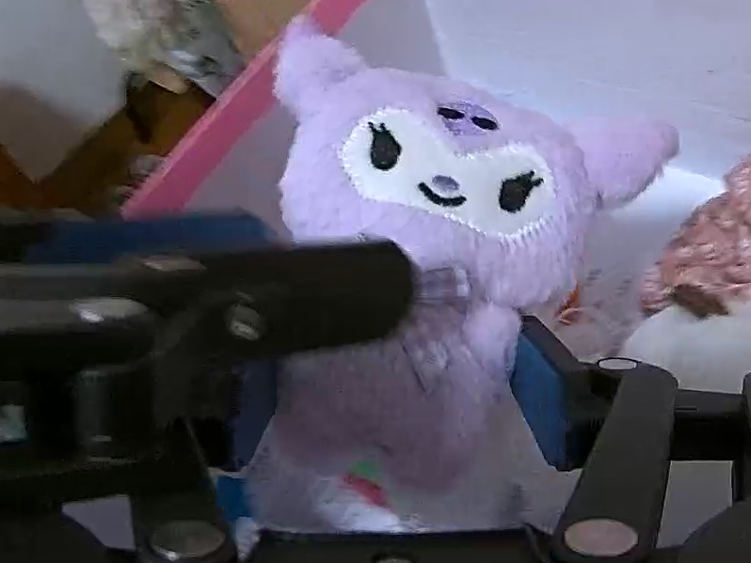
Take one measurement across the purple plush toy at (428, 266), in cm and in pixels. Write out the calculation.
Real span ~ 9.1 cm
Edges: (367, 476), (480, 92)
Apparent span = sqrt((480 - 367)**2 + (476 - 92)**2) = 400 px
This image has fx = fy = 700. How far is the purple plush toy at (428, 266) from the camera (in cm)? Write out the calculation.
Distance = focal length * real span / apparent span = 700 * 9.1 / 400 = 15.9 cm
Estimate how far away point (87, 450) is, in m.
0.066
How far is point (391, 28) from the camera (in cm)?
27.2
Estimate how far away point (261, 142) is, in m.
0.229
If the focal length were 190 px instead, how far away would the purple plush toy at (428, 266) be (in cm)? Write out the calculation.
Distance = focal length * real span / apparent span = 190 * 9.1 / 400 = 4.3 cm
